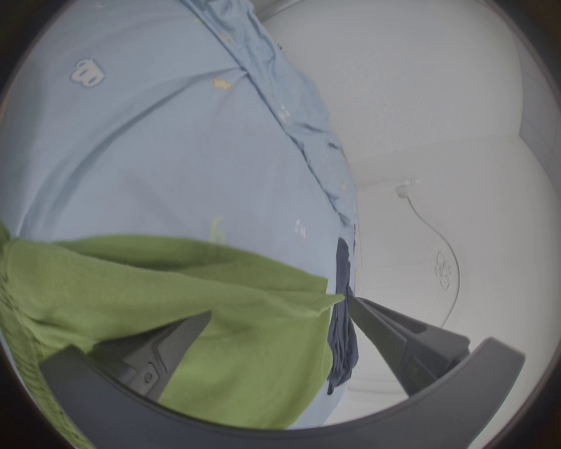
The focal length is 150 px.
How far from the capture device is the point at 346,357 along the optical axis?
0.431 m

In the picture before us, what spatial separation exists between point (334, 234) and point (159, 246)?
54.2cm

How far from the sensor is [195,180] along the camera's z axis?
13.9cm

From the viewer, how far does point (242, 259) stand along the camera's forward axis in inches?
6.45

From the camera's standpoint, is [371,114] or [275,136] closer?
[275,136]

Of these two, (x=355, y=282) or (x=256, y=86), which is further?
(x=355, y=282)

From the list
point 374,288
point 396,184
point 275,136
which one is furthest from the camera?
point 396,184

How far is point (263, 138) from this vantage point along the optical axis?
25.5 centimetres

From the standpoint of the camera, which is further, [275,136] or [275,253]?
[275,136]

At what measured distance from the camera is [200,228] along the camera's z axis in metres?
0.139

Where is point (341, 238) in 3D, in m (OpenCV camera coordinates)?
(0.245, 0.057, 0.583)

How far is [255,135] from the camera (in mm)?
234

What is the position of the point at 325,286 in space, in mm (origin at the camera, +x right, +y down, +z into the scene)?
(125, 168, 390)

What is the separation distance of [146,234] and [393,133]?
178.6 centimetres

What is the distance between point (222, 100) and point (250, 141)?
0.257 ft

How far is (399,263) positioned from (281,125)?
0.962 meters

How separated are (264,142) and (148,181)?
210mm

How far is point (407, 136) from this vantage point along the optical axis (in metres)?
1.072

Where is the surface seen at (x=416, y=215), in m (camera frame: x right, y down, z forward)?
(0.924, -0.060, 0.811)

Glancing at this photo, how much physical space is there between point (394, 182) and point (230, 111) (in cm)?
131.3

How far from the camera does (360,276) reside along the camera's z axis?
860 millimetres

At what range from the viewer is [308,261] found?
1.078ft

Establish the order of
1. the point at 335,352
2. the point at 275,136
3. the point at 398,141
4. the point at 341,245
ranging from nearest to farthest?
the point at 275,136 < the point at 335,352 < the point at 341,245 < the point at 398,141
